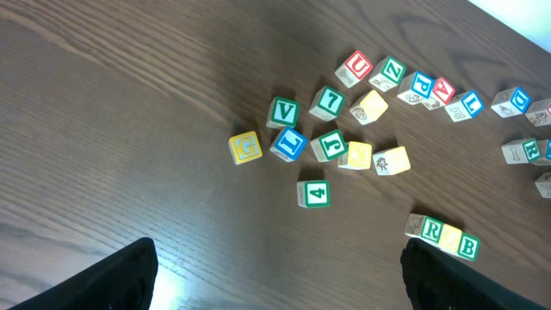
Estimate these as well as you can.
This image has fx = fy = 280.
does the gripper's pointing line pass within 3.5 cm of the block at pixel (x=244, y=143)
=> no
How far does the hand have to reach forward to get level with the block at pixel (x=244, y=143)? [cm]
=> Close to 21.4 cm.
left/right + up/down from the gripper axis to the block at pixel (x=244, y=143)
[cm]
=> Aligning the claw with the block at pixel (x=244, y=143) in the tool frame takes 3.7 cm to the left and 5.3 cm down.
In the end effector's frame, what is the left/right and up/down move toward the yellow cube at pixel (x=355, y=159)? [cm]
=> In gripper coordinates, pointing the fingers straight at the yellow cube at pixel (x=355, y=159) calls for a shift of 9.5 cm to the right and 8.2 cm down.
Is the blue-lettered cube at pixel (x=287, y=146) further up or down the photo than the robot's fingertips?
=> The blue-lettered cube at pixel (x=287, y=146) is further up in the photo.
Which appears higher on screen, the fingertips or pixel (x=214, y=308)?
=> In the 2D image, the fingertips appear higher than pixel (x=214, y=308).
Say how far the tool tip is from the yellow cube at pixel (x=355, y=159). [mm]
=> Looks like 264 mm.
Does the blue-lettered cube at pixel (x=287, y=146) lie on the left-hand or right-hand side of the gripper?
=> I'm going with right.
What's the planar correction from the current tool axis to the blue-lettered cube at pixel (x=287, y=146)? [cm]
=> You'd move 1.2 cm to the right and 6.1 cm down.
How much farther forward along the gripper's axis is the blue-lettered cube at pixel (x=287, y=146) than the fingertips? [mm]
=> 223 mm more.
